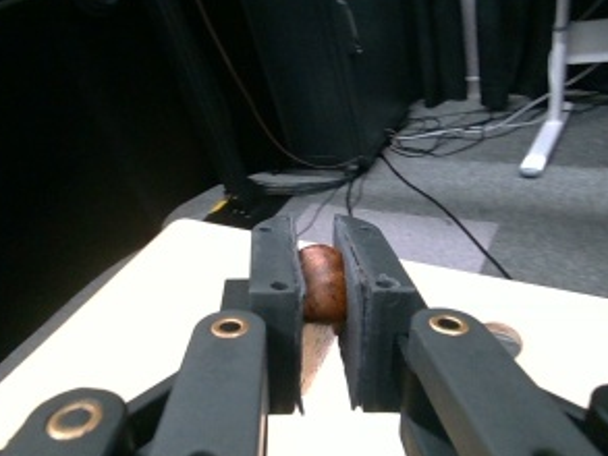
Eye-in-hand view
[request] Tell me how far into the scene the spot at pixel x=376, y=214 sits, measured from the camera.
[reply] Looks like 170 cm.
[request] Can you estimate how far the brown handle located at x=320, y=280 is from the spot at pixel x=283, y=90? It may not be in the frame, in which case answer can't see it.
[reply] Around 166 cm, point to point.
